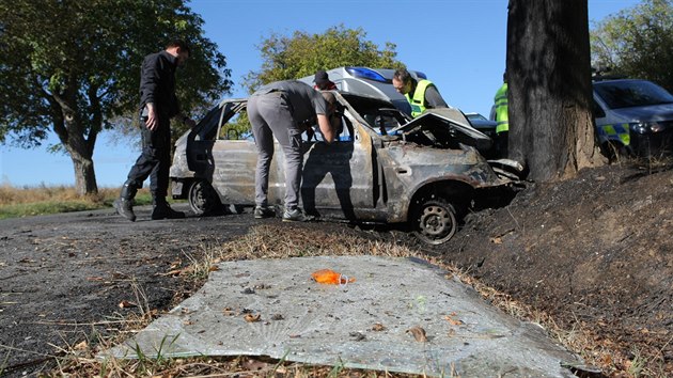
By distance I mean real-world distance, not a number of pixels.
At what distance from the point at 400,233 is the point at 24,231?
13.8 ft

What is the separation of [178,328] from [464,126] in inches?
181

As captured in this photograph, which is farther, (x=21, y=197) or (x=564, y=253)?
(x=21, y=197)

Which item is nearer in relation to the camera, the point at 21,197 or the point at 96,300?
the point at 96,300

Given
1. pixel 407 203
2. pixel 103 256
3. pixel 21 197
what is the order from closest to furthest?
1. pixel 103 256
2. pixel 407 203
3. pixel 21 197

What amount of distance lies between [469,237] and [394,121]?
2.51m

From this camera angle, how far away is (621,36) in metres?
36.6

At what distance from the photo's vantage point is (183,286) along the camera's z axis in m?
3.80

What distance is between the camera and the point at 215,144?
8047 millimetres

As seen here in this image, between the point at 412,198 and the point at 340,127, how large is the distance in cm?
151

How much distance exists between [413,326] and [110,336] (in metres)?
1.40

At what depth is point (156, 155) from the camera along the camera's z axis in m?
7.48

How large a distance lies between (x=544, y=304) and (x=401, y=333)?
204 cm

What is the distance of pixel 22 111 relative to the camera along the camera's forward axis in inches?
923

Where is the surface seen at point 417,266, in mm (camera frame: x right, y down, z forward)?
(577, 554, 4520)

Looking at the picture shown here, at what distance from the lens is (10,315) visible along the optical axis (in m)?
3.24

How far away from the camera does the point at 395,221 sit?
6.81 m

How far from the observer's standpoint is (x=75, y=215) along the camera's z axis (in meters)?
13.0

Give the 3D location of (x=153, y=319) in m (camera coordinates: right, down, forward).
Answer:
(-0.90, 0.65, 3.12)

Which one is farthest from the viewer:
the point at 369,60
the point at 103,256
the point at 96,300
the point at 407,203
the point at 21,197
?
the point at 369,60

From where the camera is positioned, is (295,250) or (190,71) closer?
(295,250)

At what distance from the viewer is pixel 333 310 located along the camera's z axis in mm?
3260

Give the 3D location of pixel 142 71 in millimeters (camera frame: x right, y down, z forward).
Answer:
(-2276, -1385, 7410)
